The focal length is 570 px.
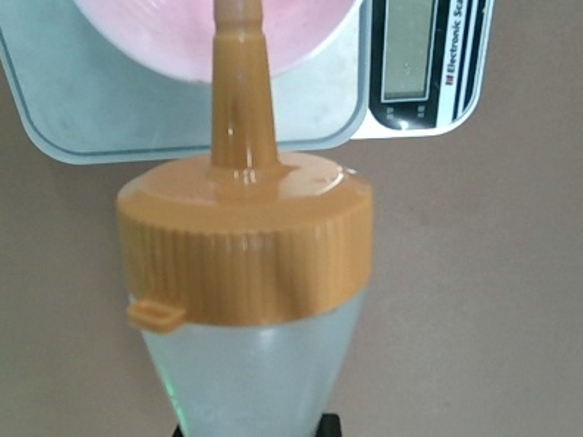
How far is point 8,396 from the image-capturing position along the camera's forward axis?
1.281 feet

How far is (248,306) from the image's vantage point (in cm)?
9.7

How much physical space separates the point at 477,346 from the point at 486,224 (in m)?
0.100

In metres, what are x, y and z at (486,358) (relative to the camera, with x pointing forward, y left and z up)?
(0.385, -0.134, -0.096)

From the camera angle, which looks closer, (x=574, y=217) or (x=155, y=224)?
(x=155, y=224)

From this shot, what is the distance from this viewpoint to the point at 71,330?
0.358 meters

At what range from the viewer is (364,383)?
0.395 meters

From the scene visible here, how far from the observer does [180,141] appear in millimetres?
250

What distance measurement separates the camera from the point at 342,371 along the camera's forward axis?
0.388m

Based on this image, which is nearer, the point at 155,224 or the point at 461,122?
the point at 155,224

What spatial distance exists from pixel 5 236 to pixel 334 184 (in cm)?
26.8

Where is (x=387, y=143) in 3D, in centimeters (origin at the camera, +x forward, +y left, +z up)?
(29.3, -5.0, 3.8)

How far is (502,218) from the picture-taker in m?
0.321

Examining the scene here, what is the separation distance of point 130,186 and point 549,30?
0.751 ft

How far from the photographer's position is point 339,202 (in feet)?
0.331

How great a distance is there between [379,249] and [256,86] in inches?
9.12

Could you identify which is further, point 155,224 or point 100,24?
point 100,24

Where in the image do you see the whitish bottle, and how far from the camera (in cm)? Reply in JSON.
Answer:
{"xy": [248, 370], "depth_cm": 10.2}
